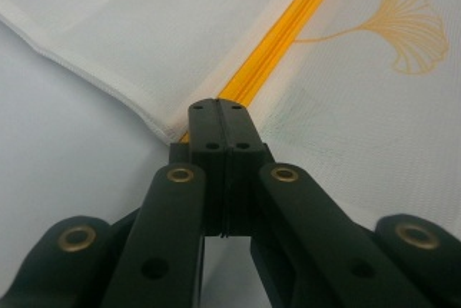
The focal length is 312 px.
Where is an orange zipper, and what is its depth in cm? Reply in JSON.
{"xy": [281, 36], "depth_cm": 14.1}
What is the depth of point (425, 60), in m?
0.143
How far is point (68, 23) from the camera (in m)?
0.134
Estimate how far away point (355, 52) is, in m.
0.142
